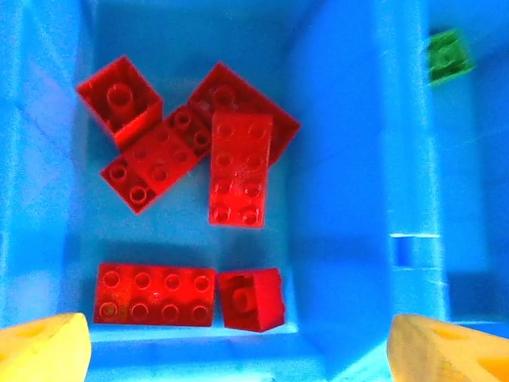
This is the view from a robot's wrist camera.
**Question:** Tell me how far into the scene the blue plastic tray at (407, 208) sits, measured from the camera. Answer in m. Leave out the unit.
**Answer:** 0.146

**Question:** how far forward must the claw go to be level with the green brick at (449, 58)
Answer in m. Leave out the unit.
**Answer:** 0.212

**Question:** Lateral offset direction of the blue plastic tray relative to the TCP: left or right?
**Answer:** right

**Question:** From what the wrist cam shows, up or down to be dead-on the green brick at (449, 58)?
**Answer:** up

**Question:** how far left or right do the fingers have to go to be in line with the green brick at (449, 58)
Answer in m. Leave out the unit. Use signs: + is right.
**Answer:** +0.147

